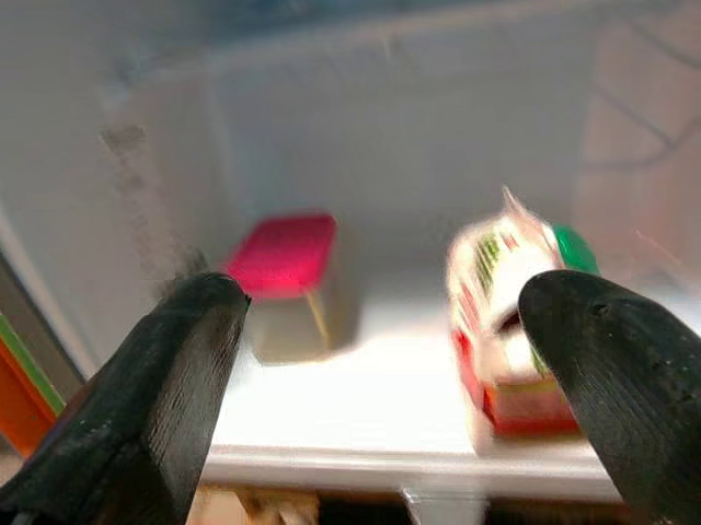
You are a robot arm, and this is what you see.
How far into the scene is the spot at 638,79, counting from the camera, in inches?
11.0 in
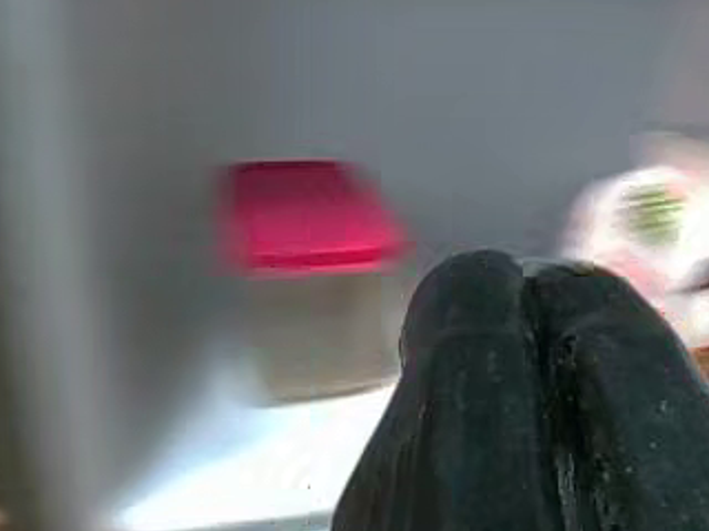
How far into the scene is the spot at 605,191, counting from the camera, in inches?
13.7 in
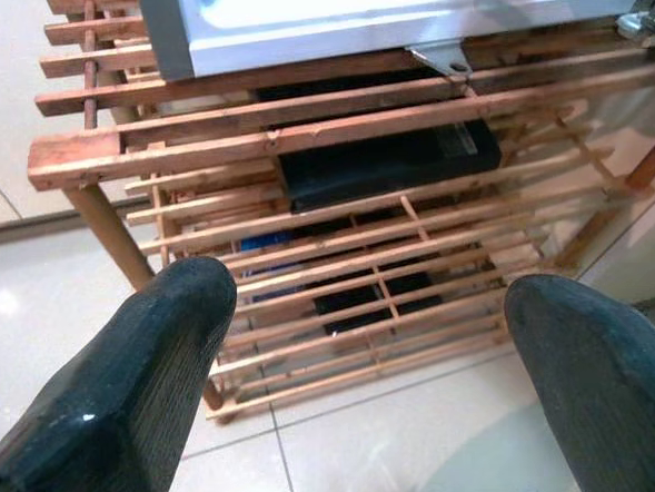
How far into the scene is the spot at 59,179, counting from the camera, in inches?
10.3 in
